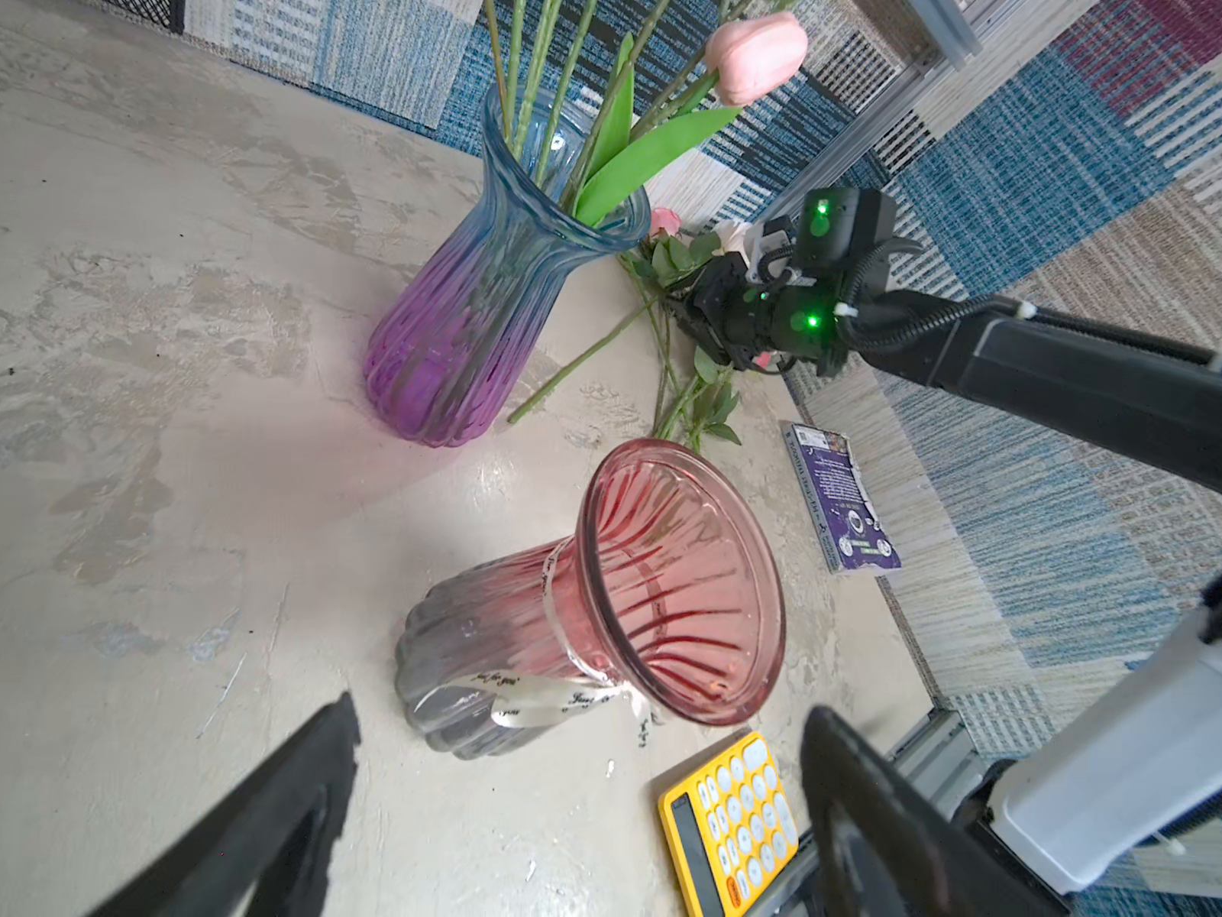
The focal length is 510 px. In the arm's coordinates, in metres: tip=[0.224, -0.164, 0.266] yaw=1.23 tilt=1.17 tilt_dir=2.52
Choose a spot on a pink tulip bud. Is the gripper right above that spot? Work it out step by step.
Pink tulip bud: pixel (758, 49)
Spot straight below the gripper: (307, 806)
Gap right in the picture: about 0.066 m
Gap up in the picture: about 0.264 m
Picture right, in the arm's axes = (cos(yaw), sin(yaw)) = (cos(1.23), sin(1.23)) = (0.334, 0.942)
Picture up, in the arm's axes = (-sin(yaw), cos(yaw)) = (-0.942, 0.334)
Move = gap right * picture right + gap up * picture up = 0.066 * (0.334, 0.942) + 0.264 * (-0.942, 0.334) = (-0.227, 0.150) m
Target = tip + move = (0.224, -0.164) + (-0.227, 0.150) = (-0.003, -0.014) m
Length of the move = sqrt((-0.227)^2 + 0.150^2) = 0.272 m
Lined up (within 0.02 m)? 0.272 >= 0.02, so no
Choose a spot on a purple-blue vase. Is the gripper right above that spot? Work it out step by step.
Purple-blue vase: pixel (453, 341)
Spot straight below the gripper: (307, 806)
Gap right in the picture: about 0.003 m
Gap up in the picture: about 0.222 m
Picture right, in the arm's axes = (cos(yaw), sin(yaw)) = (cos(1.23), sin(1.23)) = (0.334, 0.942)
Picture up, in the arm's axes = (-sin(yaw), cos(yaw)) = (-0.942, 0.334)
Move = gap right * picture right + gap up * picture up = 0.003 * (0.334, 0.942) + 0.222 * (-0.942, 0.334) = (-0.208, 0.077) m
Target = tip + move = (0.224, -0.164) + (-0.208, 0.077) = (0.016, -0.087) m
Length of the move = sqrt((-0.208)^2 + 0.077^2) = 0.222 m
Lined up (within 0.02 m)? 0.222 >= 0.02, so no
